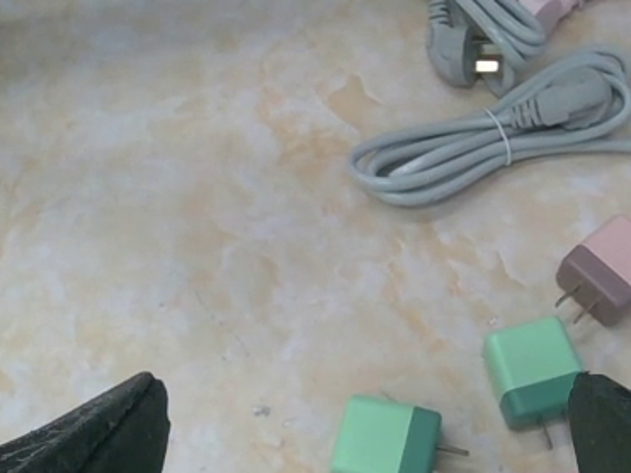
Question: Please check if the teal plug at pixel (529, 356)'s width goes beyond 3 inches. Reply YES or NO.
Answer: NO

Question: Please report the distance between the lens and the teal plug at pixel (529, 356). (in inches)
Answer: It's roughly 14.0 inches from the lens.

